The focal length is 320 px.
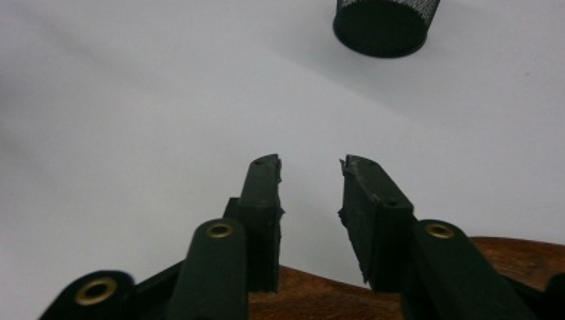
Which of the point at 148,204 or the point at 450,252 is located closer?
the point at 450,252

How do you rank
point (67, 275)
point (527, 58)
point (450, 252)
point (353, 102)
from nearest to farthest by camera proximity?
point (450, 252) → point (67, 275) → point (353, 102) → point (527, 58)

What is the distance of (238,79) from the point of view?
9.67 inches

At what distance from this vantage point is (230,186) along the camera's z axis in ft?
0.625

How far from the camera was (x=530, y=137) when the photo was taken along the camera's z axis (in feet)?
0.688

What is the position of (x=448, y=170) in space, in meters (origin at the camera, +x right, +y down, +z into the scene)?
(0.104, 0.007, 0.196)

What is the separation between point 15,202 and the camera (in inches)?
7.30

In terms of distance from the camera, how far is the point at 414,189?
0.188 metres

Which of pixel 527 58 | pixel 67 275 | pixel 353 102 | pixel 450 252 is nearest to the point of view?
pixel 450 252

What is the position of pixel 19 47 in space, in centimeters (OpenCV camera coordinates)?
(-22.5, -9.6, 27.1)

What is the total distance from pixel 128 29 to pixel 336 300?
28.3 cm

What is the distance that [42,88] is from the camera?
9.53 inches

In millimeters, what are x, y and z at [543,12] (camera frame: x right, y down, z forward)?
(247, -139, 294)

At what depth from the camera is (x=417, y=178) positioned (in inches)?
7.59

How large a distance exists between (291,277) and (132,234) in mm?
91

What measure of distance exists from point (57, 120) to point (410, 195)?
0.243 meters

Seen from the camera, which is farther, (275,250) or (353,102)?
(353,102)

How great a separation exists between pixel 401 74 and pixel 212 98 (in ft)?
0.484

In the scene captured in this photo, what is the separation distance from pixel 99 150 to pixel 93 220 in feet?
0.168

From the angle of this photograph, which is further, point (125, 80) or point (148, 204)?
point (125, 80)

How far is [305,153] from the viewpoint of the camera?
0.204 m

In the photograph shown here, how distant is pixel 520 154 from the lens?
0.662 feet
